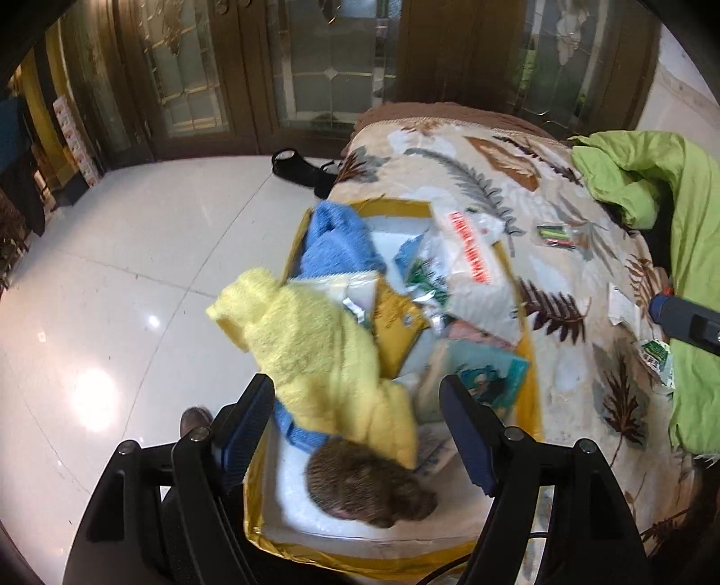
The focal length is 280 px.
(1) Looking from the camera, how much further away is the shoe located at column 194, row 419 than the blue towel located at column 338, row 243, in centimeters?
Solution: approx. 30 cm
(2) At what distance from the camera does the yellow knit garment located at column 324, row 351 appear, in centimeters?
Solution: approx. 16 cm
(3) Camera distance of pixel column 504, row 388, in centimeters?
Solution: approx. 17 cm
(4) Could you estimate how far the white tiled floor located at column 135, row 270 is from the camera, in centimeters?
Solution: approx. 80 cm
